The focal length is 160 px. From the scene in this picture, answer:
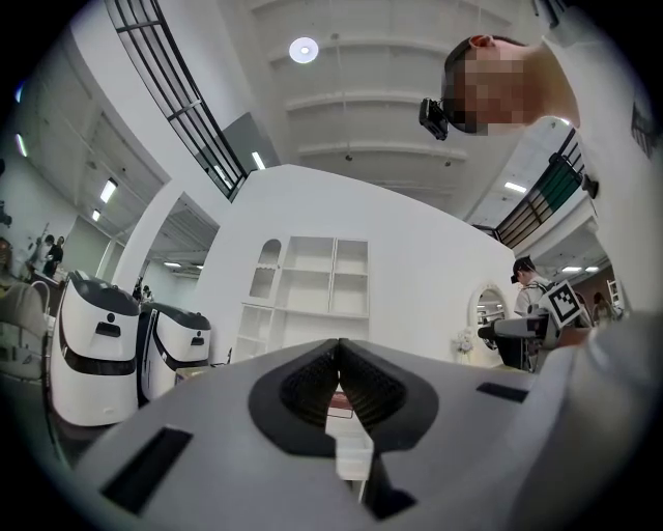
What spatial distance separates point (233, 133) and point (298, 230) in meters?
4.045

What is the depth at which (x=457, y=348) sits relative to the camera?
1059 mm

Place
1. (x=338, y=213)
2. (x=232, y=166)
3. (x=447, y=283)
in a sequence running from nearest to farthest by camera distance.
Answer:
(x=447, y=283)
(x=338, y=213)
(x=232, y=166)

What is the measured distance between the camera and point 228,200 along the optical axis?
2162 millimetres

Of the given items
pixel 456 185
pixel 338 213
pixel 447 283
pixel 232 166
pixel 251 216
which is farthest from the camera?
pixel 456 185

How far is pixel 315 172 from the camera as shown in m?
2.262

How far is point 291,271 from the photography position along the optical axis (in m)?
1.269

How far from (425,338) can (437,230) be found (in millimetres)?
1165

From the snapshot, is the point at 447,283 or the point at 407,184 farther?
the point at 407,184

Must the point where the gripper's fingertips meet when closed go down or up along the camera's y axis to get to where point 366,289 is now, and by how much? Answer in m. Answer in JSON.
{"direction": "down", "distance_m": 0.148}

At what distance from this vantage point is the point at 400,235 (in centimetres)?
158.7

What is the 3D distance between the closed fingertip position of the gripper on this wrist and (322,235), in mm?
1286

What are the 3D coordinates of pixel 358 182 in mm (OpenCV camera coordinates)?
(322, -1156, 2040)

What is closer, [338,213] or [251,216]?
[338,213]

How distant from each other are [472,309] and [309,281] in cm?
155.5

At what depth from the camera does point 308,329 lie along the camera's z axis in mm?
1304

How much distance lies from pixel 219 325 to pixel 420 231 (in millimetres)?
2419

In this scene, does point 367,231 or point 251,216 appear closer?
point 367,231

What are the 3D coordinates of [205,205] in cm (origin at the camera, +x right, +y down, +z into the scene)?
(-180.8, -81.2, 173.2)

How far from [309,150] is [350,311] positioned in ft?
17.839

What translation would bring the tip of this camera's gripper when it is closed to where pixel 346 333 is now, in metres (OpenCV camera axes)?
(0.081, 0.531, 1.148)

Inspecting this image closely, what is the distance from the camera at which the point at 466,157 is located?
12.494ft

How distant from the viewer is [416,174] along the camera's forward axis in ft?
15.914

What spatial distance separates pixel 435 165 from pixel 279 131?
513.1 cm

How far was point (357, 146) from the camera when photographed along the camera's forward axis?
4.320 meters

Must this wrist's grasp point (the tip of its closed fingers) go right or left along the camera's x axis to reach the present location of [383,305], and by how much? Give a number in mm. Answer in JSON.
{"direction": "right", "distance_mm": 409}

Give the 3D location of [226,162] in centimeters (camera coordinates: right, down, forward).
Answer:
(-192.9, -179.7, 213.8)
